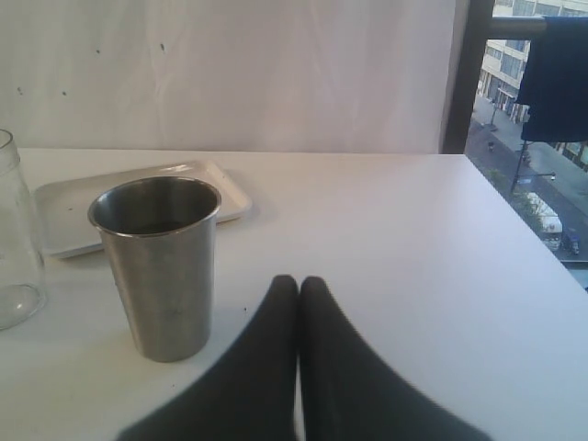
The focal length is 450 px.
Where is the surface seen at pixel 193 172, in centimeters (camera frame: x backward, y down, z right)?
(-67.3, -4.3, -14.8)

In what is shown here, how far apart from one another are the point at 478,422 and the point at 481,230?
273 mm

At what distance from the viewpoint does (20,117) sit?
0.732 m

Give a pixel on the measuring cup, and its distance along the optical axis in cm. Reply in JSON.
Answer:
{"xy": [165, 285], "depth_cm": 31.2}

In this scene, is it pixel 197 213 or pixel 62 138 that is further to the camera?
pixel 62 138

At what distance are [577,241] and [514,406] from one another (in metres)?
1.926

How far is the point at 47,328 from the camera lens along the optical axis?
38.8 centimetres

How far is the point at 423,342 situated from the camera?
0.379 m

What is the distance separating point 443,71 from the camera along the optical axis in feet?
2.306

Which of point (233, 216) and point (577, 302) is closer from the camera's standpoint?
point (577, 302)

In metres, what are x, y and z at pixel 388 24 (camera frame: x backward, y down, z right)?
(-0.669, -0.260, 0.140)

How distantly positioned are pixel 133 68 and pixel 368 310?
0.520m

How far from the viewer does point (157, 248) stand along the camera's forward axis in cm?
29.3

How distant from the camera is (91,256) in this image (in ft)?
1.579

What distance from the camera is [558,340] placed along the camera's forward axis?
0.383 meters

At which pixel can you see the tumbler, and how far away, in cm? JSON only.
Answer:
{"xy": [161, 266], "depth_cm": 30.2}

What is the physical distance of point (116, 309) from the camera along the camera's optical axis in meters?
0.411

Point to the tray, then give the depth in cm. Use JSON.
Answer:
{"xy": [64, 216], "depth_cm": 55.2}

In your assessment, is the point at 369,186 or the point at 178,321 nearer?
the point at 178,321

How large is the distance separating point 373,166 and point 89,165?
43.4cm
